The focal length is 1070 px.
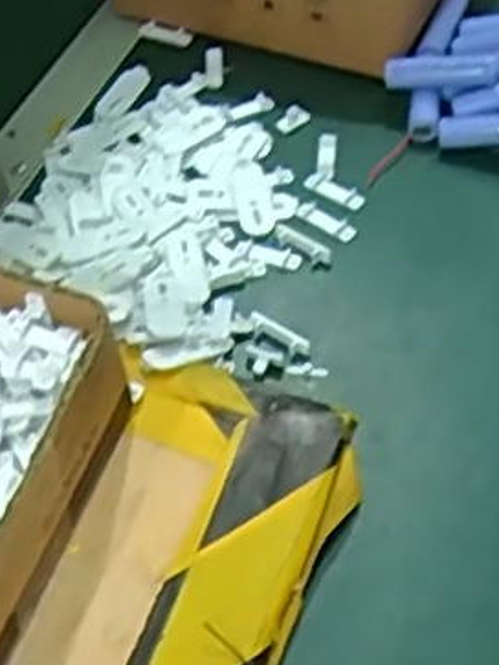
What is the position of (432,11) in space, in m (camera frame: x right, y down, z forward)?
(0.116, -0.204, 0.669)

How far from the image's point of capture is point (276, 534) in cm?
46.7

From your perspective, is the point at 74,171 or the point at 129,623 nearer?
the point at 129,623

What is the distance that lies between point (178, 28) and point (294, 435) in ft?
1.058

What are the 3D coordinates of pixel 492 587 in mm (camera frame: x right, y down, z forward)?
(102, 107, 458)

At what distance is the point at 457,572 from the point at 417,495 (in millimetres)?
39

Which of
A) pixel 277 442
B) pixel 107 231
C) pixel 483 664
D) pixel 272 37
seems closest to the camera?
pixel 483 664

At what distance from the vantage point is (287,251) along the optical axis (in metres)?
0.576

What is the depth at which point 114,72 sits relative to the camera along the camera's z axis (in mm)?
680

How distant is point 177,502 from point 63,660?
8.0cm

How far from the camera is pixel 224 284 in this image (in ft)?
1.857

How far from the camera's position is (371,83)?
2.130ft

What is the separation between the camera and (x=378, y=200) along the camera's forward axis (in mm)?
594

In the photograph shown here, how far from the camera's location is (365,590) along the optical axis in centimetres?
46.8

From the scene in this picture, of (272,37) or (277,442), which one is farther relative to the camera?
(272,37)

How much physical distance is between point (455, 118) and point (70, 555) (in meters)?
0.330

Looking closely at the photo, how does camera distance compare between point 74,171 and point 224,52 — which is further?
point 224,52

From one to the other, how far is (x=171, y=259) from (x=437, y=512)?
0.630 feet

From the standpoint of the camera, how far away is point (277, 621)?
44.8 centimetres

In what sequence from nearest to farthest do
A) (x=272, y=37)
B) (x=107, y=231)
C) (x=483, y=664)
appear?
(x=483, y=664)
(x=107, y=231)
(x=272, y=37)

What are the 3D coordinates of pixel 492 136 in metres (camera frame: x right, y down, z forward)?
(0.140, -0.113, 0.609)

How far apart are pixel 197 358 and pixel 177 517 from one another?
3.44 inches

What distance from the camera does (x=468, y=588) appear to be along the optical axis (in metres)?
0.459
